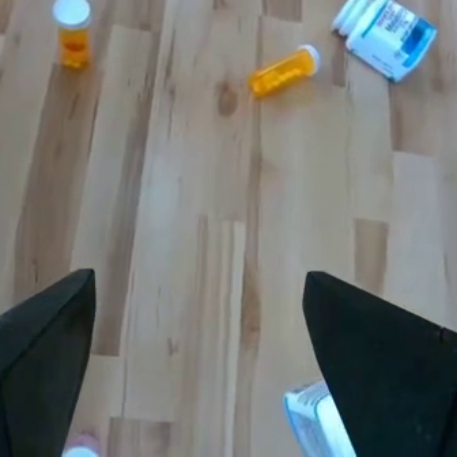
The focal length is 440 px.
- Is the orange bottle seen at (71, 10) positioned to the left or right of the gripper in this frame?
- Left
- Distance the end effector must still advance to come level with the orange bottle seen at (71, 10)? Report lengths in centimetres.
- 25.5 centimetres
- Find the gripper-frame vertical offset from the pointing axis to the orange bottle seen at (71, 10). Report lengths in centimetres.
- 8.7 centimetres up
